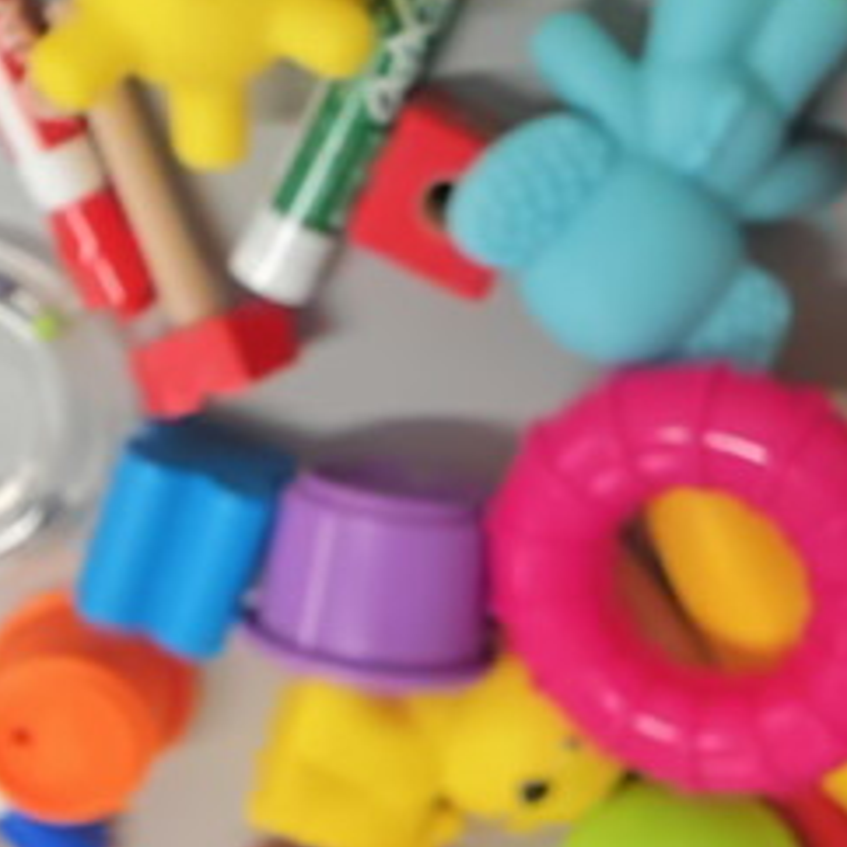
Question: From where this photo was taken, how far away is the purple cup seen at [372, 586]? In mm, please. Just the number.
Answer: 373

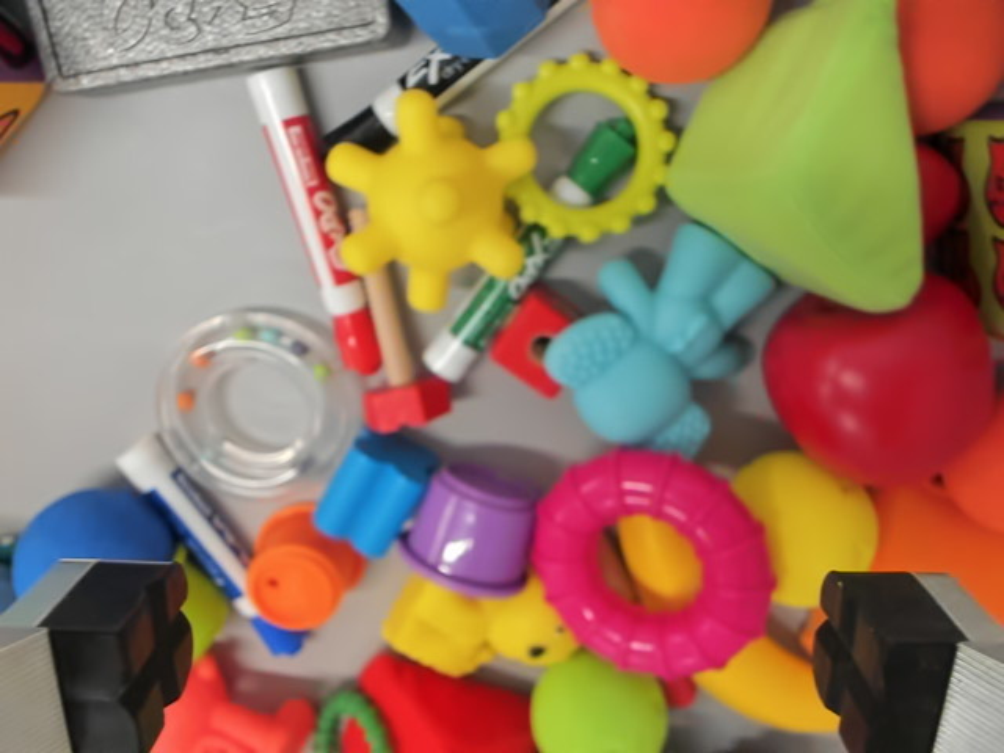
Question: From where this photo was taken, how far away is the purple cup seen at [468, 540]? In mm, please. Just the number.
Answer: 318

